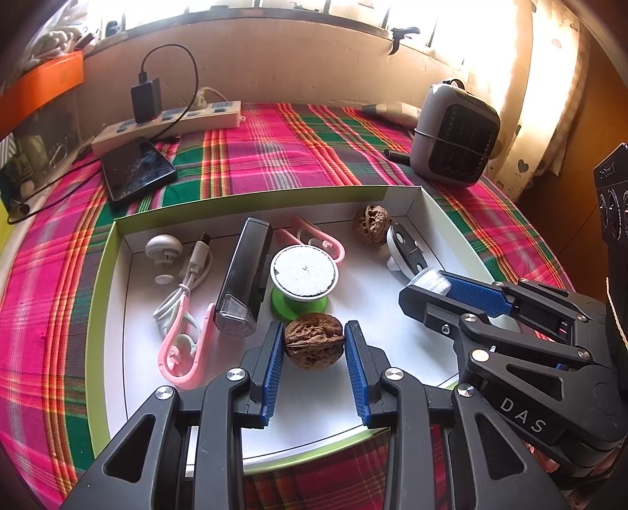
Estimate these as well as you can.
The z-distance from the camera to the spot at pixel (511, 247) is 9.0 inches.
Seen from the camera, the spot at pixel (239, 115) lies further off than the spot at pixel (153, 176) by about 4.0 inches.
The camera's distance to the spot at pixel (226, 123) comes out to 11.2 inches.
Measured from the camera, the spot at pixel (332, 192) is 6.6 inches away.
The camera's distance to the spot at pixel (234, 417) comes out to 2.4 inches.
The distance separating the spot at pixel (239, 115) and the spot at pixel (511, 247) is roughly 16.2 inches.
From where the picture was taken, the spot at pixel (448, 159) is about 9.6 inches away.
